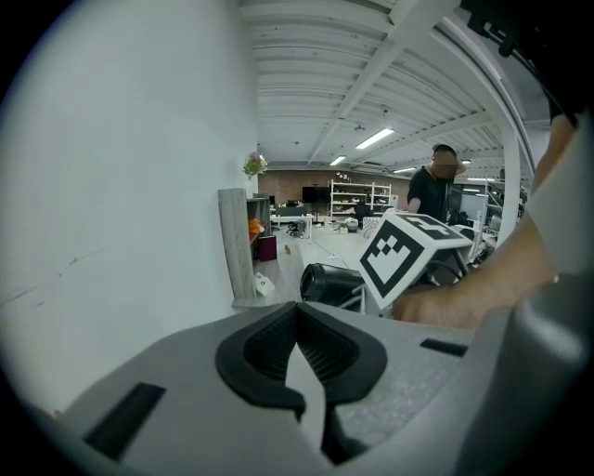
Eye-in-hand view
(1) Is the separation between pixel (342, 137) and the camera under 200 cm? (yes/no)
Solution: No
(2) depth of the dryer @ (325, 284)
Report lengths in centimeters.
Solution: ~20.3 cm
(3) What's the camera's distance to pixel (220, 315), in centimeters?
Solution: ~56.8 cm
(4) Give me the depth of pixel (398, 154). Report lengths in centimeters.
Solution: ~358.6 cm
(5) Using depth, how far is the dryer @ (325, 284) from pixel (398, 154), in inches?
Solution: ~213.7 in
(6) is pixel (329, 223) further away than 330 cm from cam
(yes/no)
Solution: Yes
